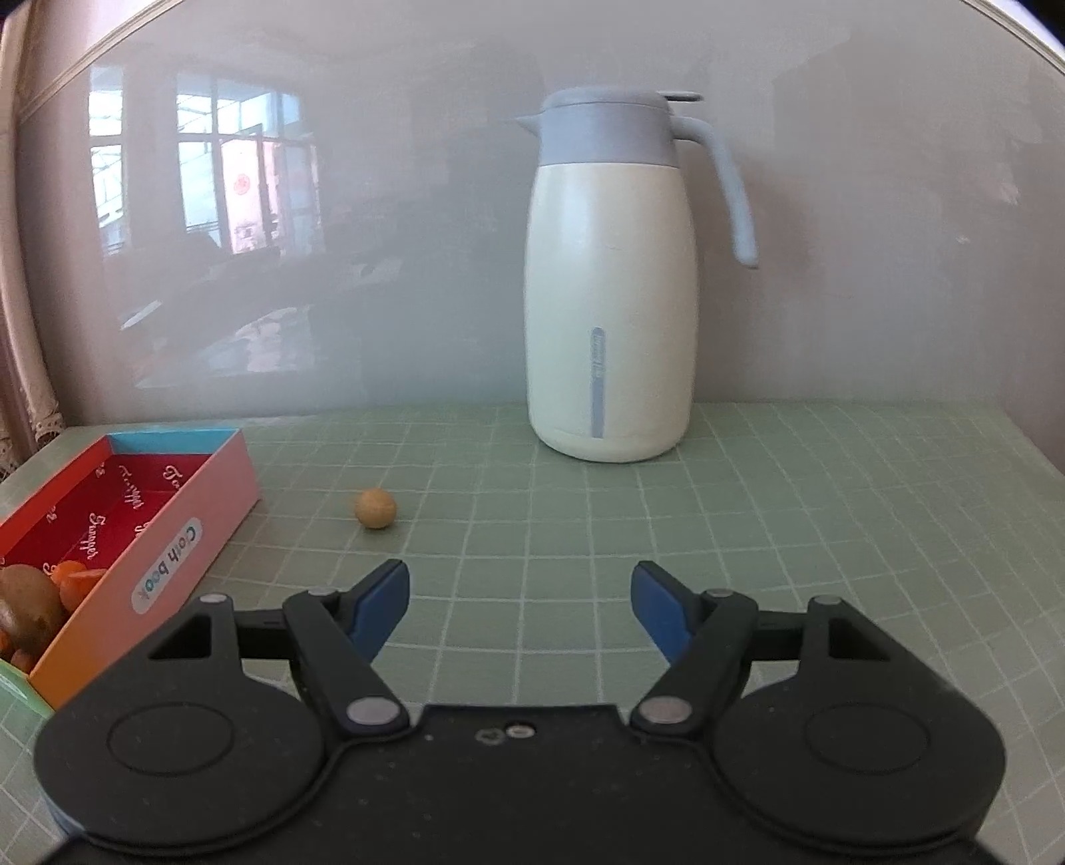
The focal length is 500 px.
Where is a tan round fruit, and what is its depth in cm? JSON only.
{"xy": [375, 509], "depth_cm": 29.5}
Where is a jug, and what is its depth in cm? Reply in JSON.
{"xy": [612, 268], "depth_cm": 29.3}
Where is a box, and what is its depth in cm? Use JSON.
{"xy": [146, 506], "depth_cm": 32.4}
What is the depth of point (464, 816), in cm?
4.0
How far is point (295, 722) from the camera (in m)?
0.051
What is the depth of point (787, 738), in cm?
4.7
